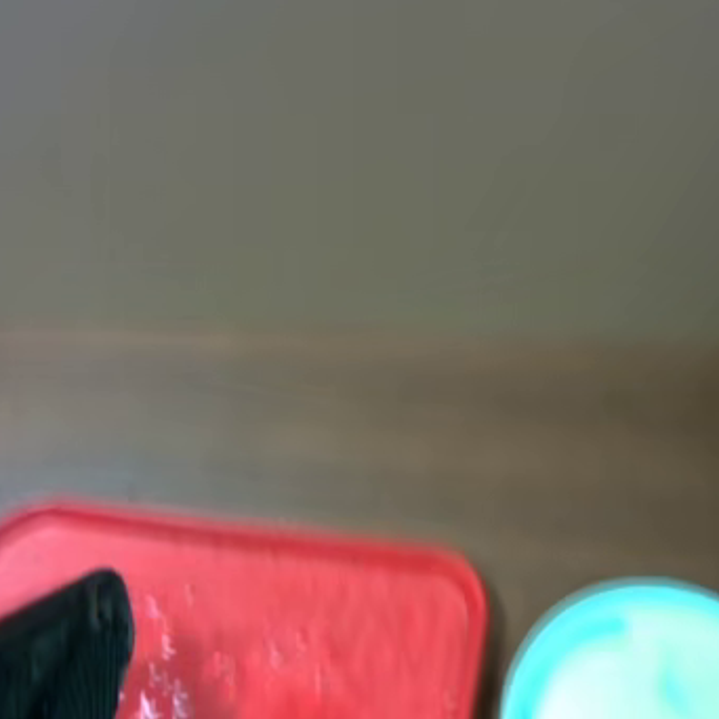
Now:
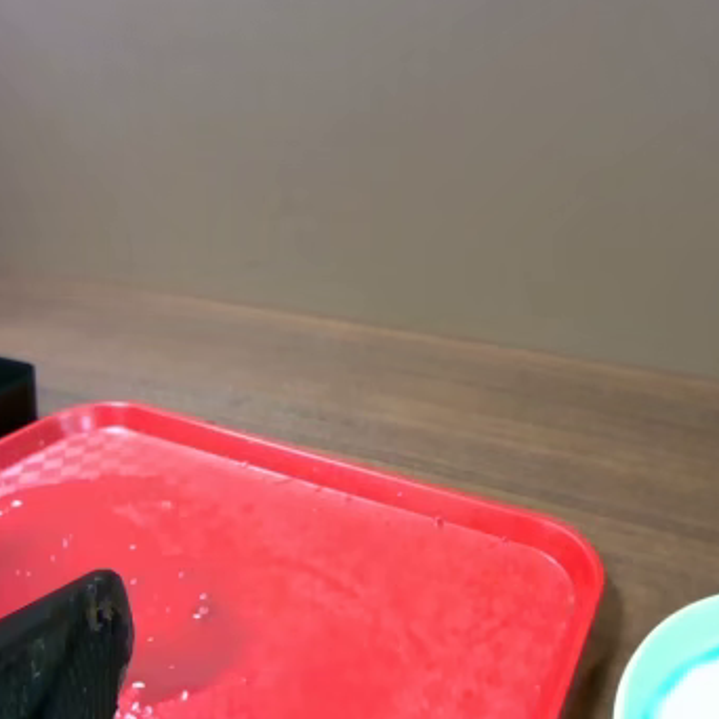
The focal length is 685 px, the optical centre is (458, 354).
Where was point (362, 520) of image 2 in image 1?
[291, 578]
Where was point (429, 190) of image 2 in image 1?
[278, 213]
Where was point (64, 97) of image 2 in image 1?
out of view
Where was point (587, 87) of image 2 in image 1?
[409, 110]
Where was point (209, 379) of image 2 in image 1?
[114, 440]
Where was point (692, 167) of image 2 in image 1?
[519, 174]
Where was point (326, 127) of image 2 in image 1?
[158, 163]
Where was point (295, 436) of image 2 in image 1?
[212, 494]
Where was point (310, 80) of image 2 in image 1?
[127, 120]
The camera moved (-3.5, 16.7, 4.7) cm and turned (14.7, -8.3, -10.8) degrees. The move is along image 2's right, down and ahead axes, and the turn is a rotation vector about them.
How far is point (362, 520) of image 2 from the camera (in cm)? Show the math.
In image 1: (291, 578)
Lens distortion: small
Without the rotation = (291, 578) rotated by (-14.7, 8.3, 10.8) degrees = (320, 752)
Parallax in y = 752 - 520 = 232 px
Pixels from centre = 752 - 354 = 398 px
Depth = (focal length · move down - pixels from centre · move ahead) / parallax = (685 · 16.7 - 398 · 4.7) / 232 = (11439.5 - 1870.6) / 232 = 9568.9 / 232 = 41.2 cm
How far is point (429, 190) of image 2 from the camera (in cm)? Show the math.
In image 1: (278, 213)
Lens distortion: small
Without the rotation = (278, 213) rotated by (-14.7, 8.3, 10.8) degrees = (396, 371)
Parallax in y = 371 - 190 = 181 px
Pixels from centre = 371 - 354 = 17 px
Depth = (focal length · move down - pixels from centre · move ahead) / parallax = (685 · 16.7 - 17 · 4.7) / 181 = (11439.5 - 79.9) / 181 = 11359.6 / 181 = 62.8 cm
